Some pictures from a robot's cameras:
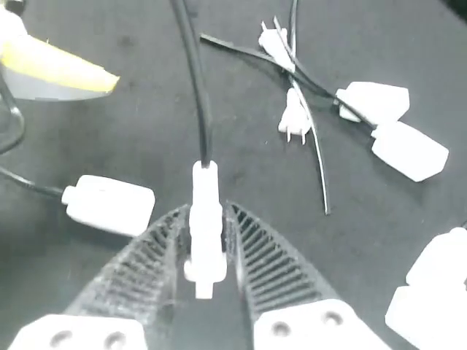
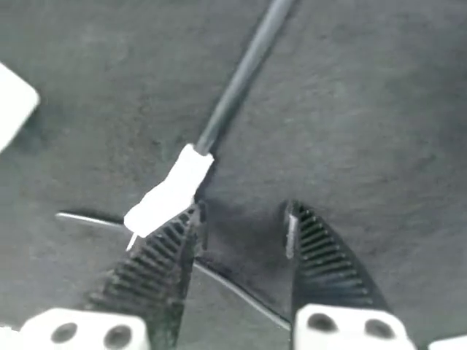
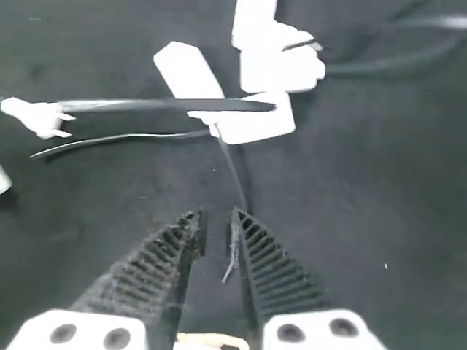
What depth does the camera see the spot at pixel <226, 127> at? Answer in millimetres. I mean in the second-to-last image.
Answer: 108
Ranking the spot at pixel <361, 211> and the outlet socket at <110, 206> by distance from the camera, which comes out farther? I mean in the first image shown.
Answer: spot at pixel <361, 211>
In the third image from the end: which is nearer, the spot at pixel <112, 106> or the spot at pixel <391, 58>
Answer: spot at pixel <112, 106>
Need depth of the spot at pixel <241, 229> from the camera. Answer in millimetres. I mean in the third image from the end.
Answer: 115
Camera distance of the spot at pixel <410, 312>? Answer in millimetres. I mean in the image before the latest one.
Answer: 149
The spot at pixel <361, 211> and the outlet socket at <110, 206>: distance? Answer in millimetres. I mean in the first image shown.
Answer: 190
